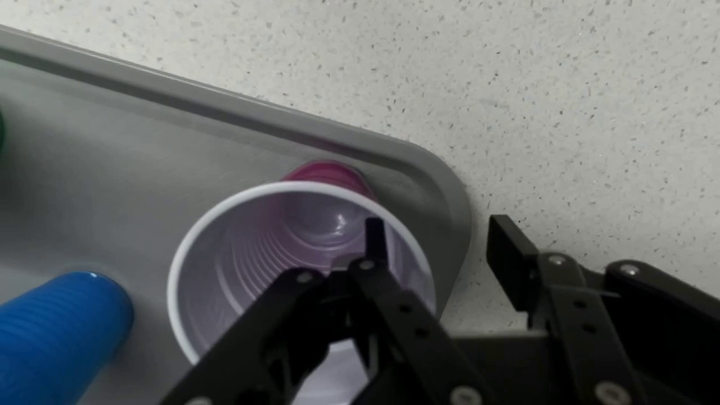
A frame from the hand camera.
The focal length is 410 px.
### Between the surface at (489, 293) and the green cup at (1, 132), what's the distance (cm)? Leave out the unit.
31.7

### Could you estimate how far the green cup at (1, 132) is from the camera (cm)? Leave out the unit.
24.1

### How far is the surface at (702, 163) from where the picture was taken (cm)? Leave out the unit.
25.1

### How far is the surface at (489, 293) from where the picture was taken (cm)? Leave out the unit.
27.9

### Which is at less depth: the surface at (539, 336) or the surface at (193, 89)?
surface at (539, 336)

### Okay, the surface at (104, 33) versus the surface at (678, 226): which one's closer to the camera?
surface at (104, 33)

